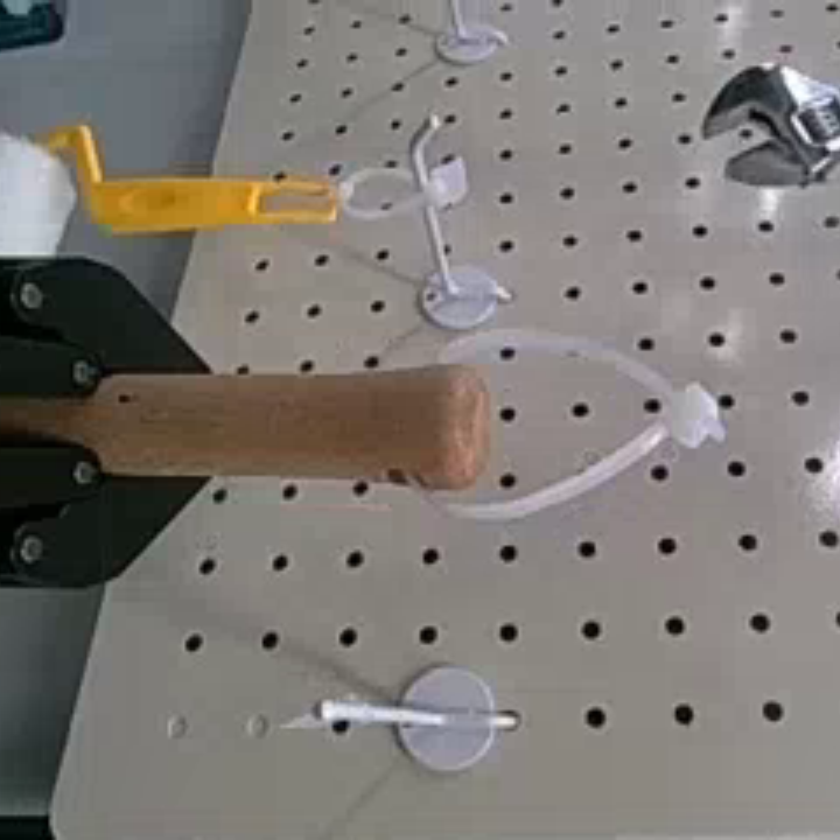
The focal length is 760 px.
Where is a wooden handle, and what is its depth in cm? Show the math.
Position in the image: (379, 428)
Endpoints: (217, 376), (217, 474)
Size in pixels = 474 − 376 = 98 px
True size ≈ 1.4 cm
Depth = focal length × true size / size in pixels = 760 × 1.4 / 98 = 10.9 cm
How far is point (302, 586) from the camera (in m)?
0.281
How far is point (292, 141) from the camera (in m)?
0.393
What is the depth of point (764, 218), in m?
0.338
